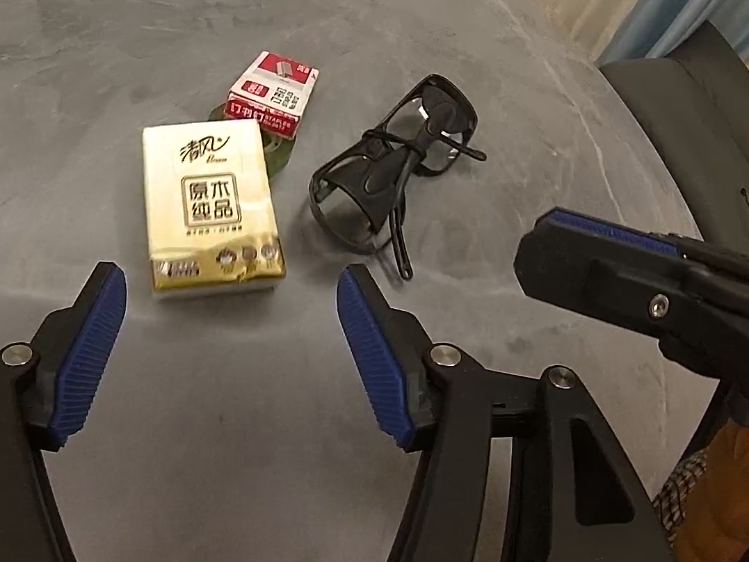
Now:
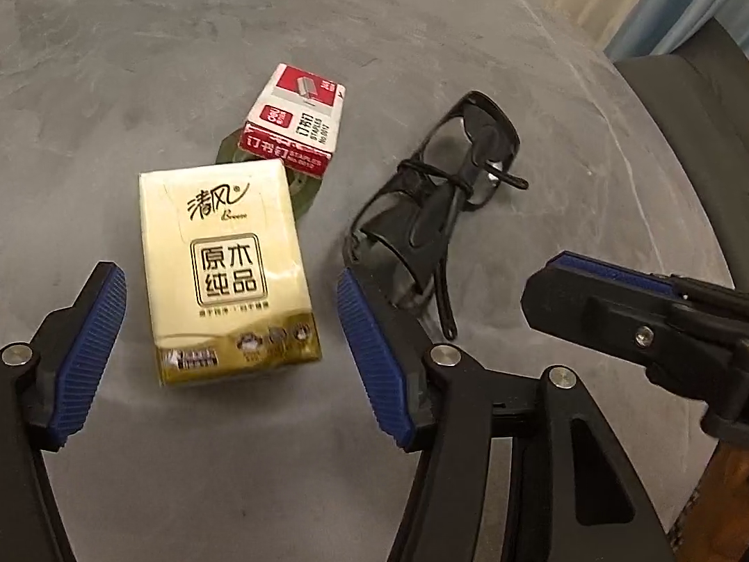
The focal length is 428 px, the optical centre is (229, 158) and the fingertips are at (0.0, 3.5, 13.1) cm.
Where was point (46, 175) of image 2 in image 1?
[64, 138]
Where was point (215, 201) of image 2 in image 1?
[202, 148]
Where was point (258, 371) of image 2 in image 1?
[233, 283]
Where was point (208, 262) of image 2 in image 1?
[194, 194]
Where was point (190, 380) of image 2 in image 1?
[178, 287]
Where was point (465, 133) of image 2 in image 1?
[422, 108]
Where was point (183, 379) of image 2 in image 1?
[172, 286]
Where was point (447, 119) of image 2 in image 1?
[409, 98]
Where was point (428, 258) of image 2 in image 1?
[383, 205]
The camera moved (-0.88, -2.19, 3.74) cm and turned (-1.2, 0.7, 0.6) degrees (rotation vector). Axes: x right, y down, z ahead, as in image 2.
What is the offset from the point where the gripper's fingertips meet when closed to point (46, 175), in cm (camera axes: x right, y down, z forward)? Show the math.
Same point in image 1: (64, 138)
Lens distortion: too large to triangulate
Depth ≈ 17.5 cm
Right of the camera ≈ -8.0 cm
Down from the camera ≈ 0.8 cm
From the fingertips = (right, down, depth) − fingertips = (-8.0, 0.8, 17.5) − (0.0, 3.5, 13.1) = (-8.0, -2.7, 4.4) cm
Would closing now pinch that exact spot? no
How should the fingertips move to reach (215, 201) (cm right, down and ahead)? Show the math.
Same point in image 1: (202, 148)
Lens distortion: small
Corrected for the turn = (202, 148) rotated by (1.2, -0.7, -0.6) degrees = (197, 139)
Disparity in y = 139 − 201 = -62 px
Pixels from centre = 139 − 158 = -19 px
Depth = (focal length × move down − pixels from centre × move ahead) ÷ disparity = (428 × (-2.19) − (-19) × 3.74) ÷ (-62) = (-937.32 − (-71.06)) ÷ (-62) = -866.26 ÷ (-62) = 14.0 cm
Right of the camera = (x − centre x) × depth ÷ focal length = (215 − 229) × 14.0 ÷ 428 = -0.5 cm
Down from the camera = (y − centre y) × depth ÷ focal length = (201 − 158) × 14.0 ÷ 428 = 1.4 cm
From the fingertips = (right, down, depth) − fingertips = (-0.5, 1.4, 14.0) − (0.0, 3.5, 13.1) = (-0.5, -2.1, 0.9) cm
Would closing now pinch that exact spot? maybe
